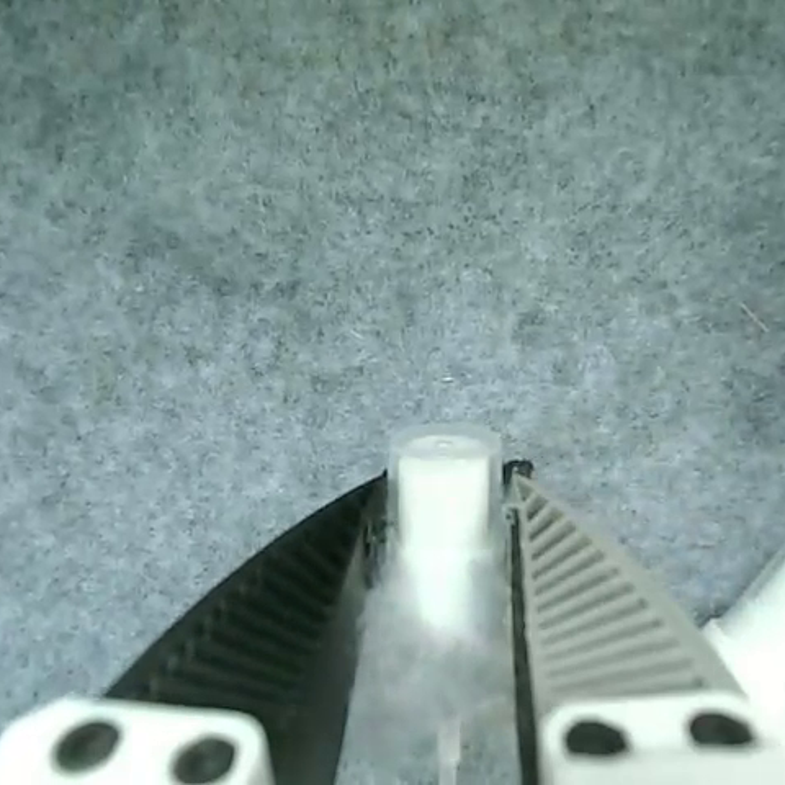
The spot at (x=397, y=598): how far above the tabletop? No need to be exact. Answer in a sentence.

It's 4cm up.

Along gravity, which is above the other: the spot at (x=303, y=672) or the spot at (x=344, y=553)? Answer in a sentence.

It's the spot at (x=303, y=672).

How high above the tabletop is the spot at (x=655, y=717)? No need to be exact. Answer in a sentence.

Its height is 8cm.

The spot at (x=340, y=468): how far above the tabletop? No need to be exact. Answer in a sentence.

It's 0cm up.

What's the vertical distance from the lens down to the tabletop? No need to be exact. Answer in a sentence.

The camera is at 15cm.

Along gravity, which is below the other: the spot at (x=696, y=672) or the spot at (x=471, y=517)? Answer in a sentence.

It's the spot at (x=471, y=517).

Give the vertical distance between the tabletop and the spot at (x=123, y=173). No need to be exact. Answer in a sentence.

Its height is 0cm.

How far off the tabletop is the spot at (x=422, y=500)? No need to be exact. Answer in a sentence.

It's 4cm up.

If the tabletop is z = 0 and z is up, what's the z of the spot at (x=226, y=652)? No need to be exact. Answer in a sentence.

It's 7cm up.

